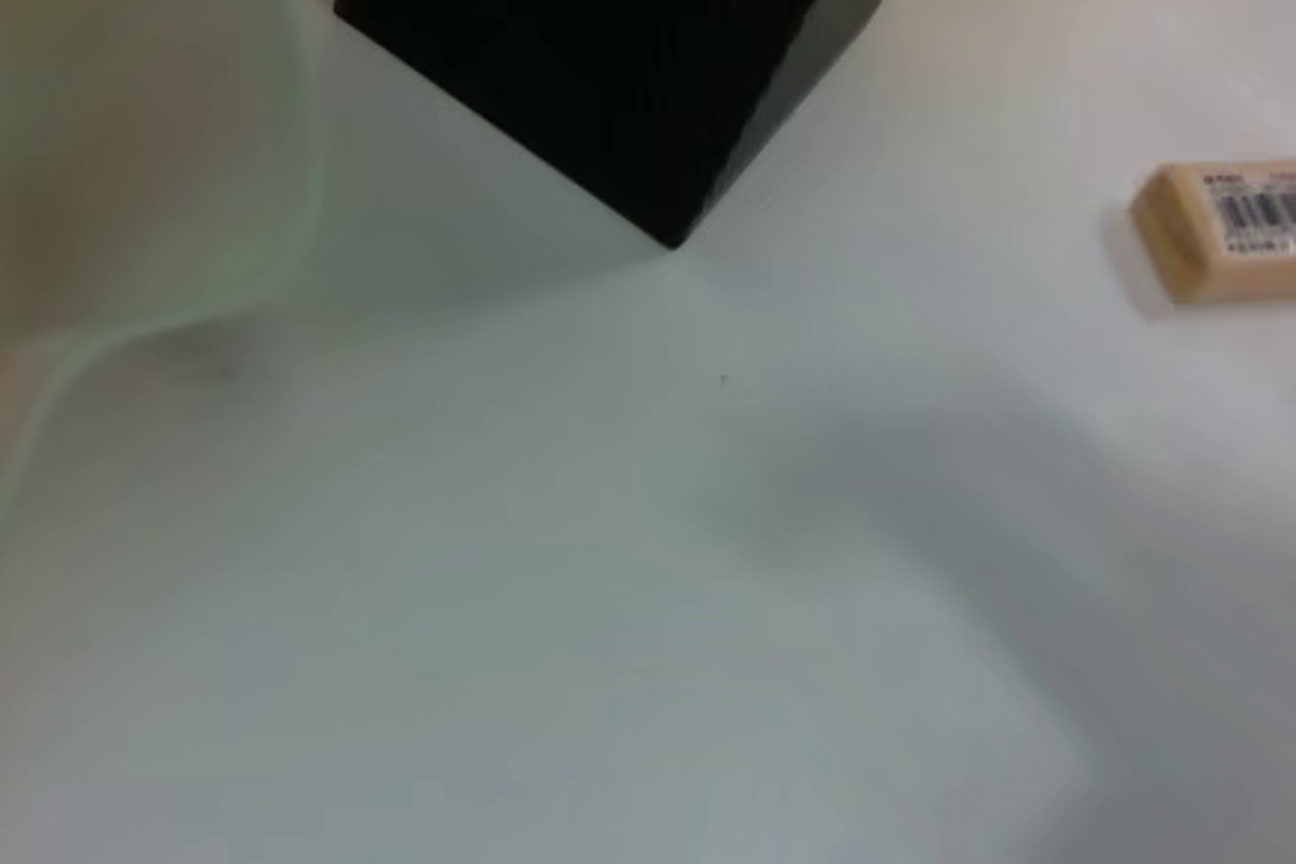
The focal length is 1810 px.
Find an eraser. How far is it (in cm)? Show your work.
Position in the image: (1246, 230)
Endpoints: (1243, 163), (1247, 306)
Apparent size = √((1247 - 1243)² + (306 - 163)²) = 143 px
Real size ≈ 2.4 cm
Depth = focal length · real size / apparent size = 1810 · 2.4 / 143 = 30.4 cm
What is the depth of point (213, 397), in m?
0.26
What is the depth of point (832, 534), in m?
0.27
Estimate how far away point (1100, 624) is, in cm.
27.6
